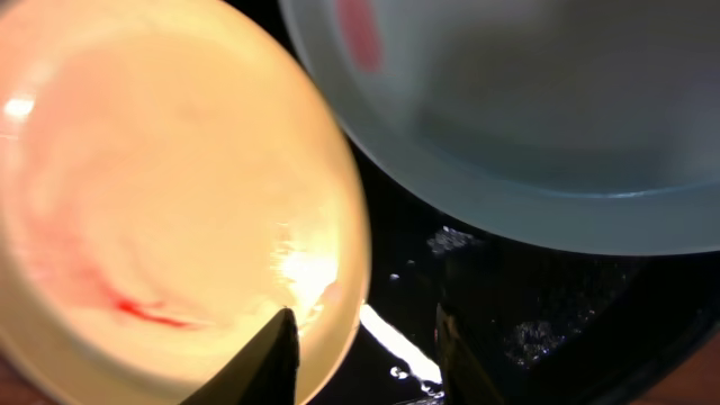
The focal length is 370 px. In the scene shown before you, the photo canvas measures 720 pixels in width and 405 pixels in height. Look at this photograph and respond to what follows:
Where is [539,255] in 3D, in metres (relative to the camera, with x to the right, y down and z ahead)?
(0.067, 0.020, 0.133)

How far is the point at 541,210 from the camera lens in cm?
12.3

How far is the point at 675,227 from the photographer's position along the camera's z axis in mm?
115

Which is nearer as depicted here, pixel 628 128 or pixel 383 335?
pixel 628 128

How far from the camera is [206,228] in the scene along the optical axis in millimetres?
153

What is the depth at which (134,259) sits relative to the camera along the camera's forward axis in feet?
0.535

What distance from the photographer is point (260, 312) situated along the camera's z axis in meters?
0.155

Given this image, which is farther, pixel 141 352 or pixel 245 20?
pixel 141 352

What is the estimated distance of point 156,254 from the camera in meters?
0.160

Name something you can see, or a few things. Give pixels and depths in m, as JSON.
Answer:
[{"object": "black tray", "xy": [540, 304], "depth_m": 0.136}, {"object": "yellow plate", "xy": [169, 203], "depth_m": 0.154}]

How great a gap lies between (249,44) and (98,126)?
77 millimetres

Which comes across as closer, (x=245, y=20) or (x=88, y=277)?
(x=245, y=20)

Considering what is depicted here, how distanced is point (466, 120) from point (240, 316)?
12.2 centimetres

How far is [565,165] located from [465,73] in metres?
0.046

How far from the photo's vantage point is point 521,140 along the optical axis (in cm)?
12.4

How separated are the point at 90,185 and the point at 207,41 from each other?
84 millimetres

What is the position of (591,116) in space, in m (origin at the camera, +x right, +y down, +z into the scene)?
(0.077, -0.028, 0.118)

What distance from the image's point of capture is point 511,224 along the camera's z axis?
12.0 cm
